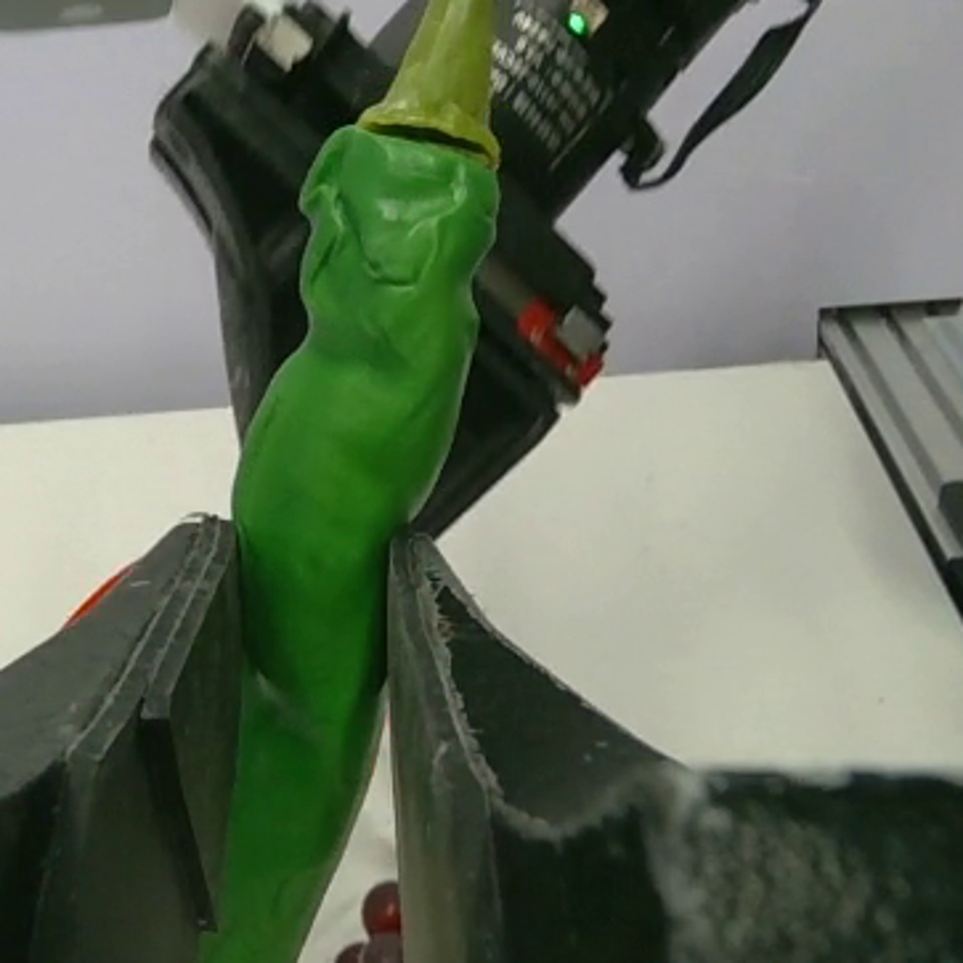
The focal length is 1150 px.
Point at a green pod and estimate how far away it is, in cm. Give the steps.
Location: (356, 436)
Opposite edges: (268, 387), (451, 431)
Apparent size = √((451 - 268)² + (431 - 387)²) = 188 px
True size ≈ 2.3 cm
Distance = focal length × true size / apparent size = 1150 × 2.3 / 188 = 14.1 cm
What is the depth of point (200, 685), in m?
0.112
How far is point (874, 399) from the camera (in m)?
0.711
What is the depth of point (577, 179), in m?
0.244
